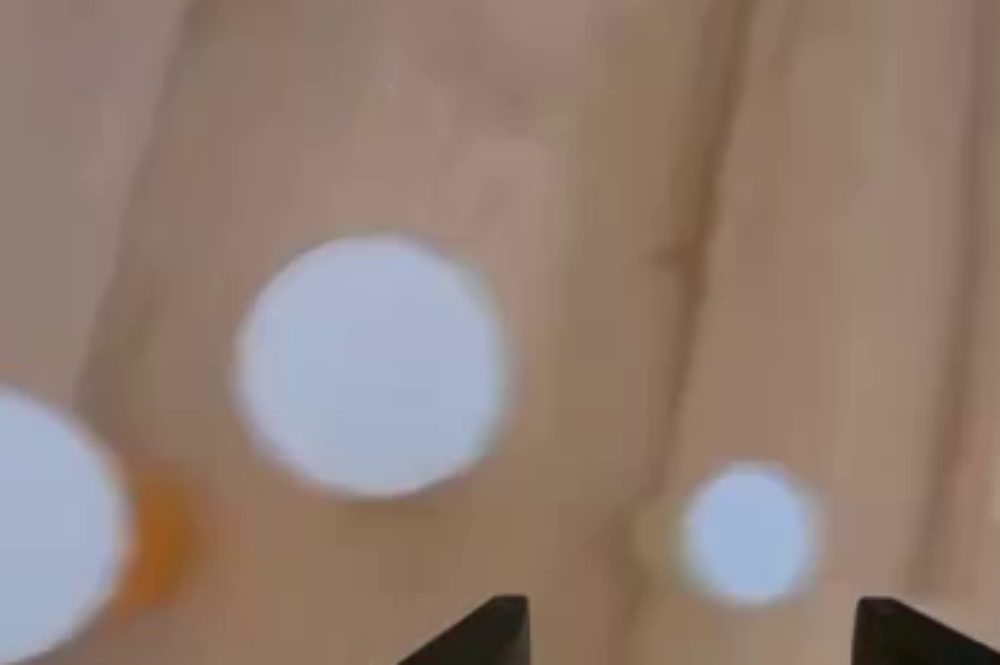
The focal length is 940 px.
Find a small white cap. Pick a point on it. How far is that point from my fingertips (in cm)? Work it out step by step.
Where the fingertips would meet: at (707, 634), depth ≈ 10.9 cm
Small white cap: at (752, 520), depth ≈ 17.7 cm
Forward = object depth - fingertip depth = 17.7 - 10.9 = 6.8 cm
Right of the fingertips ≈ 1.5 cm
Down from the fingertips ≈ -1.0 cm
Straight-line distance = √(forward² + right² + down²) = √(6.8² + 1.5² + (-1.0)²) = 7.0 cm
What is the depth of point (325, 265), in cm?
15.7
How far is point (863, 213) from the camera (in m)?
0.25
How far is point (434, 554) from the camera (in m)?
0.22
